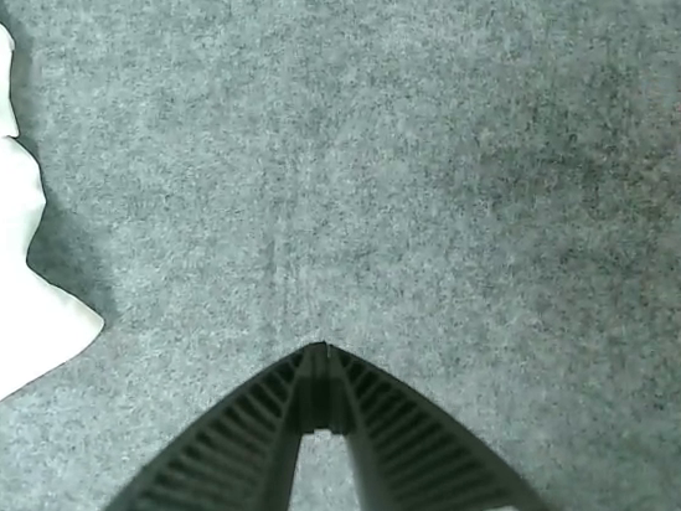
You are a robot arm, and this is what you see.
Operator: The point at [22, 208] — depth?
[A] 77.9 cm [B] 37.5 cm [C] 54.0 cm [D] 26.0 cm
Robot: D
Operator: Quick check: how far is the point at [556, 347] from the point at [557, 292]?
[A] 2.5 cm [B] 7.3 cm [C] 12.5 cm [D] 4.3 cm
Robot: A
Operator: Give me the depth of the point at [474, 404].
[A] 17.5 cm [B] 25.4 cm
Robot: B
